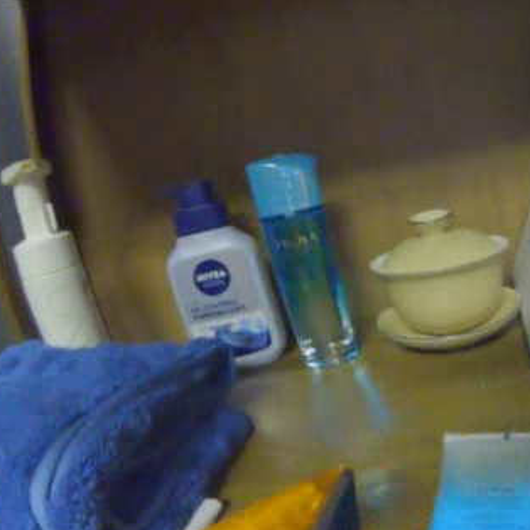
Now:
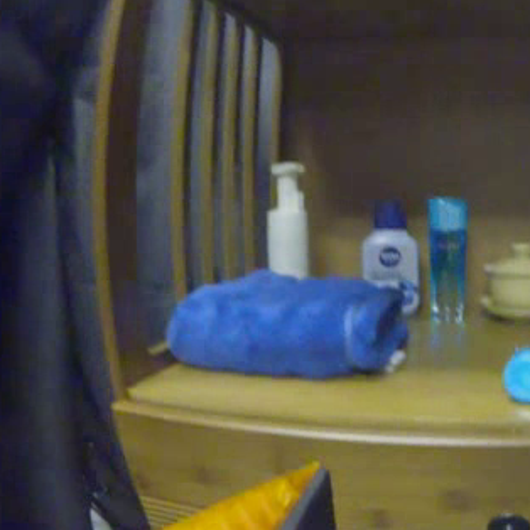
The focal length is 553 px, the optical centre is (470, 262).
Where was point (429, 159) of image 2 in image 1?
[266, 104]
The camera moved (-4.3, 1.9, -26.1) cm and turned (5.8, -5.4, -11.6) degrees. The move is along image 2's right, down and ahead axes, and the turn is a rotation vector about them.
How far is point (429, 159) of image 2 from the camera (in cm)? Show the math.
Match in image 1: (266, 104)
Lens distortion: too large to triangulate
Estimated depth ~ 64.4 cm
